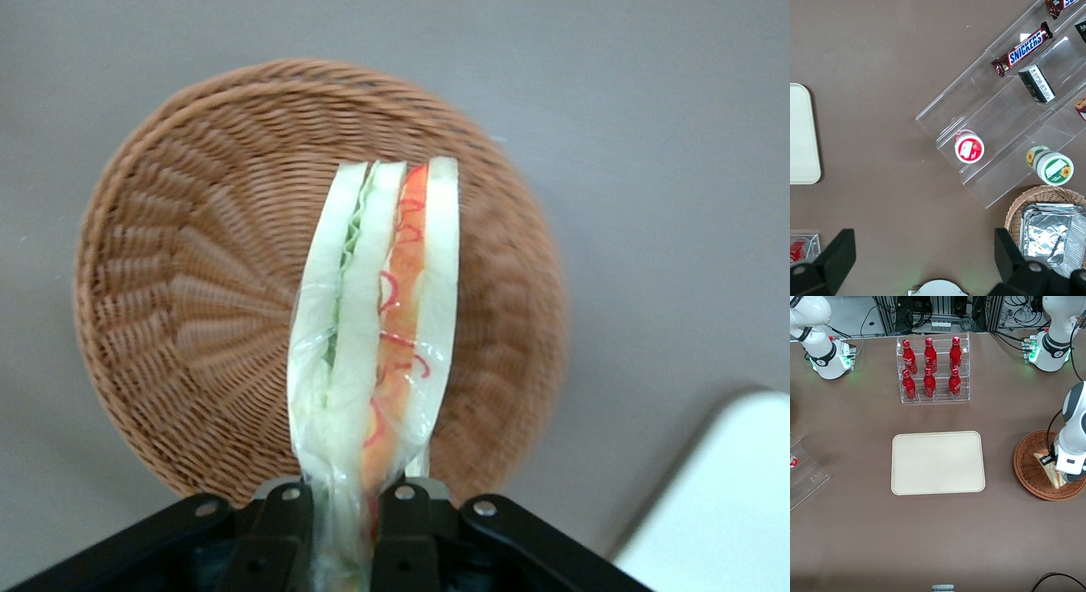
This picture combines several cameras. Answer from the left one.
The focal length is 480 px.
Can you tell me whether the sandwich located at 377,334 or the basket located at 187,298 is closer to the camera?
The sandwich
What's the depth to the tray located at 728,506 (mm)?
324 mm
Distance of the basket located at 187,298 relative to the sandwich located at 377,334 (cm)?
23.4 cm
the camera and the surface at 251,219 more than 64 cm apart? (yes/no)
No
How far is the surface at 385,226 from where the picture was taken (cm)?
16.0 cm
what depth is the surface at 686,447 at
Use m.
0.322 m
